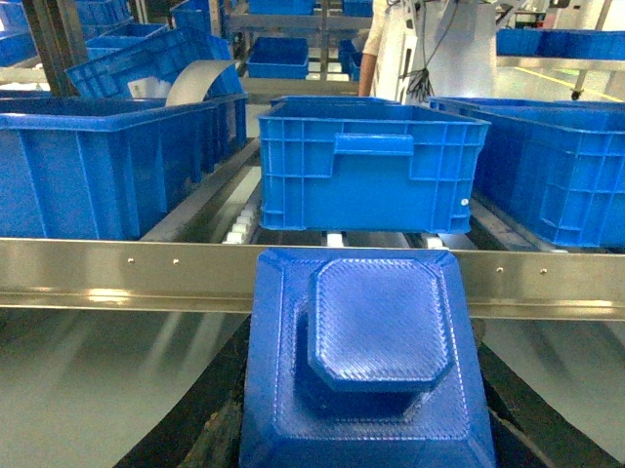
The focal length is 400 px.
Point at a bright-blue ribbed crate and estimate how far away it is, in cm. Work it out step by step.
Pixel: (353, 166)
Opposite edges: (262, 163), (474, 167)
Apparent span = √((474 - 262)² + (167 - 163)²) = 212 px
Real span ≈ 29.8 cm
Distance = focal length · real span / apparent span = 400 · 29.8 / 212 = 56.2 cm
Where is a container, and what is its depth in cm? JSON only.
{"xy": [363, 377], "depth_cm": 5.7}
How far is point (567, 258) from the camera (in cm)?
50.7
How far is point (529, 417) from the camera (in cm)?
6.5
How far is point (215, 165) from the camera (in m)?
0.98
